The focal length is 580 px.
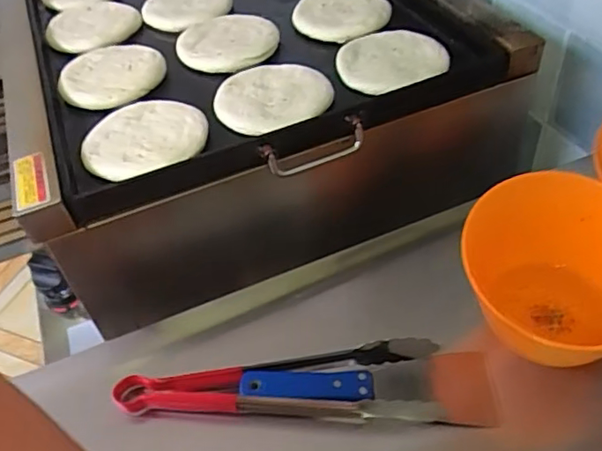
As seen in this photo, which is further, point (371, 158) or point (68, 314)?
point (68, 314)

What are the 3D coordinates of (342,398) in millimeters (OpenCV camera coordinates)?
(36, 149, 496)

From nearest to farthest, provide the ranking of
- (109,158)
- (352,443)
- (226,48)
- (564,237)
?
(564,237) → (109,158) → (352,443) → (226,48)

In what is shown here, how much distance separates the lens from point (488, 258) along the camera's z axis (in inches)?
21.92

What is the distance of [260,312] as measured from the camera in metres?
0.73

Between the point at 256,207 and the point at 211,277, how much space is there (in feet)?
0.31

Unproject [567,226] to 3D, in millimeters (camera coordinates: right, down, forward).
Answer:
(244, 1, 529)

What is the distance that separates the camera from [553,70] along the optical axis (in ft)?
2.69

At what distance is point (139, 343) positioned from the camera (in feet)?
2.02

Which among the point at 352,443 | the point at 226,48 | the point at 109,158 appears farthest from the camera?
the point at 226,48

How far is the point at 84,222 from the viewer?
556mm

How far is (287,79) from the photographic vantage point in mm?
677

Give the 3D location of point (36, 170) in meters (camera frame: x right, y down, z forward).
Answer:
(-0.256, -0.053, 0.560)

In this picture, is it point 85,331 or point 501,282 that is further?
point 85,331

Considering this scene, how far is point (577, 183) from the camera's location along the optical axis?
1.675 feet

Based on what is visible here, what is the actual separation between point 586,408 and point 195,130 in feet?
1.61

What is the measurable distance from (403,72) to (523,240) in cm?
24.3

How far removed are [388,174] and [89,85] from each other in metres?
0.38

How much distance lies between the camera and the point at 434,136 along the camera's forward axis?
66.5 centimetres

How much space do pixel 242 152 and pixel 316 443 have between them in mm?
336

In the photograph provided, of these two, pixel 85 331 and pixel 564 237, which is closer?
pixel 564 237

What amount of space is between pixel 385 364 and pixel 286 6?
0.55 meters

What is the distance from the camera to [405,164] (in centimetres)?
66.8
